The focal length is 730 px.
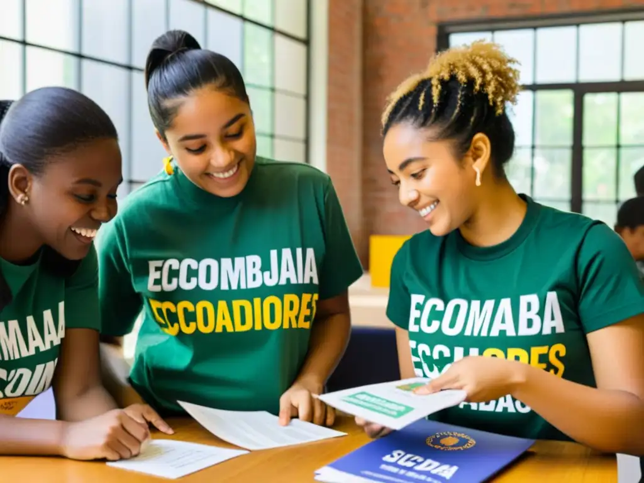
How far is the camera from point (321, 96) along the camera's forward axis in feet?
19.2

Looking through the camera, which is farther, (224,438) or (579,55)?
(579,55)

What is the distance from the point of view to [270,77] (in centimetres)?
543

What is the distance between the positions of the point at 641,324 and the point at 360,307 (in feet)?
8.78

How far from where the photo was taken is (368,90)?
6328 millimetres

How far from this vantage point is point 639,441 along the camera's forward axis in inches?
45.3

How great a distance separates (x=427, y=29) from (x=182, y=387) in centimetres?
524

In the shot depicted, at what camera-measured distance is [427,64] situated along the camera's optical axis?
1428 mm

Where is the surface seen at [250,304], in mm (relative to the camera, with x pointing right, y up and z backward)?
(-138, -121, -1411)

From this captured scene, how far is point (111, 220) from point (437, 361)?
0.66m

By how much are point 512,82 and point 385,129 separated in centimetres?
25

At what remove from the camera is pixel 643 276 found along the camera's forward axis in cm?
161

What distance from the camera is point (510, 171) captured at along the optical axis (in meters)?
1.39

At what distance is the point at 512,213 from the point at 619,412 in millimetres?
393

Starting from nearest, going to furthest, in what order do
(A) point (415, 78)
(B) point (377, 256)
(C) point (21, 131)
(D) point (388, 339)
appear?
(C) point (21, 131)
(A) point (415, 78)
(D) point (388, 339)
(B) point (377, 256)

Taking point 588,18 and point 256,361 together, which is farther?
point 588,18

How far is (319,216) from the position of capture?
4.96 feet

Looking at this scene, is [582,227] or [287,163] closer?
[582,227]

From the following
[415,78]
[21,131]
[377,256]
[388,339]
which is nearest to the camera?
[21,131]

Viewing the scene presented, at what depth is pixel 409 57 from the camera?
20.3ft

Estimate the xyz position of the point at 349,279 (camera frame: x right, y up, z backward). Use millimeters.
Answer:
(59, -81, -1548)

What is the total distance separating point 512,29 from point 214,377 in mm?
5262

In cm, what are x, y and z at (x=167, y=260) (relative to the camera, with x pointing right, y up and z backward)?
(-30, -4, -143)
